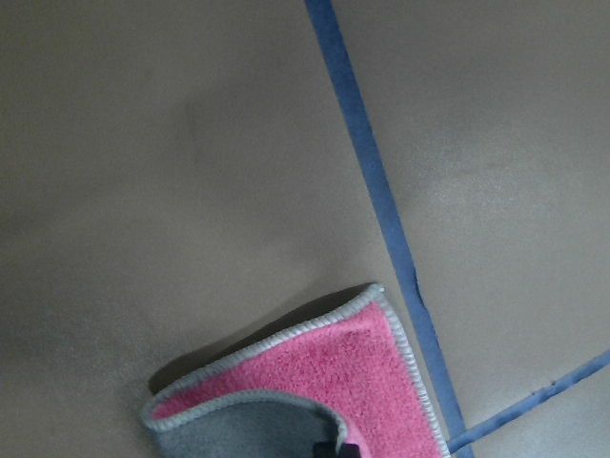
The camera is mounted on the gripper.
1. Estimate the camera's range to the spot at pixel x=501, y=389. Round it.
25 cm
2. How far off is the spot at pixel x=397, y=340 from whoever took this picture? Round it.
21 cm
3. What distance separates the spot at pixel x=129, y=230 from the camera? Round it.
18 cm
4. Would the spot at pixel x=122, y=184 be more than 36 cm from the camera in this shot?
nope
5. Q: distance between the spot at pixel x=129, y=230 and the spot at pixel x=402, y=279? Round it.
13 cm
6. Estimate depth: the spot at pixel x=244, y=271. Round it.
19 cm
